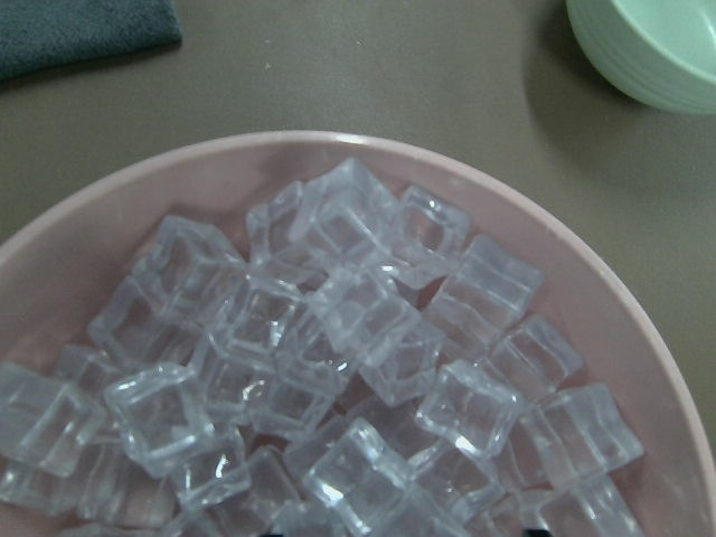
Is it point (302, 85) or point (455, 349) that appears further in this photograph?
point (302, 85)

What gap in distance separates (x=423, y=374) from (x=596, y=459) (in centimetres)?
5.4

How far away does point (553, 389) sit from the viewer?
15.4 centimetres

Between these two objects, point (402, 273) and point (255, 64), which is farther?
point (255, 64)

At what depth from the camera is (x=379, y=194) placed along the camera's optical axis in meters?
0.144

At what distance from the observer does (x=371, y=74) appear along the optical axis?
0.825ft

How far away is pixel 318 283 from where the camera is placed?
0.153 metres

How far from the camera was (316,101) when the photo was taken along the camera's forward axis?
0.801 feet

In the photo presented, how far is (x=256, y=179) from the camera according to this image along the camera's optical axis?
142mm

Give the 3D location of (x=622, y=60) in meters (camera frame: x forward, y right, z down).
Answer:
(0.222, 0.113, -0.089)

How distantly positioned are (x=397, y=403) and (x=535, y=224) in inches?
2.68

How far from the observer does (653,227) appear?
25.6 centimetres

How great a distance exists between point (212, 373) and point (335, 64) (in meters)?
0.165

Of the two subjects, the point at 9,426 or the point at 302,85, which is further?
the point at 302,85

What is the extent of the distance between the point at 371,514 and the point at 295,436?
3.2 centimetres

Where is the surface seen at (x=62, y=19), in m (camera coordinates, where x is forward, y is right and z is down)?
(0.224, -0.129, -0.108)

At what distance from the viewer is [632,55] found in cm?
21.4

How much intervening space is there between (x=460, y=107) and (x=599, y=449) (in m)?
0.170

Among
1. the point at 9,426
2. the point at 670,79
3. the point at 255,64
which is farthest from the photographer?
the point at 255,64

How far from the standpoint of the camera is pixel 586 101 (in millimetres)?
265

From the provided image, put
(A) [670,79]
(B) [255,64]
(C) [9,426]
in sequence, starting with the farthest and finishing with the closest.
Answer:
(B) [255,64]
(A) [670,79]
(C) [9,426]

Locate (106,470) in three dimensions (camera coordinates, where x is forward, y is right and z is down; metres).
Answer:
(0.149, -0.073, 0.059)
